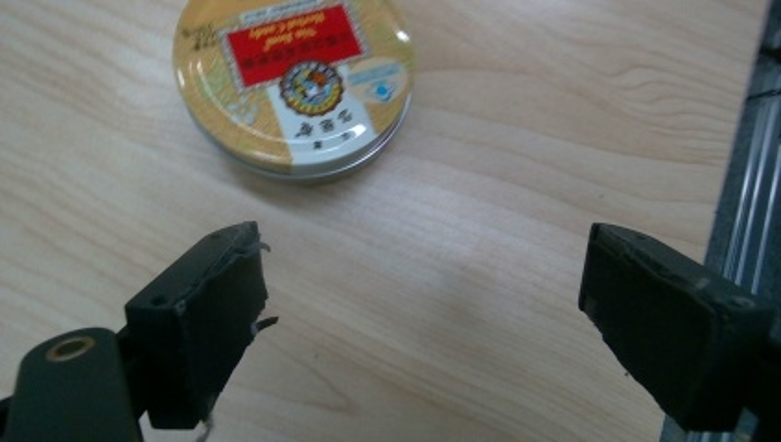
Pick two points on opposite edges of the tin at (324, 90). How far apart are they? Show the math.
Real size: about 6.6 cm
Opposite edges: (179, 90), (411, 90)
Size in the image = 411 - 179 = 232 px
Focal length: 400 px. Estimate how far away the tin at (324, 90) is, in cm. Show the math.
Distance from the camera = focal length * real size / size in the image = 400 * 6.6 / 232 = 11.4 cm
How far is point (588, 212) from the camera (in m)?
0.148
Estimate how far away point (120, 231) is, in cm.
12.6
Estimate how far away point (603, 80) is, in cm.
15.9
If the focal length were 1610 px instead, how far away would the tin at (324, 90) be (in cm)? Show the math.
Distance from the camera = focal length * real size / size in the image = 1610 * 6.6 / 232 = 45.8 cm
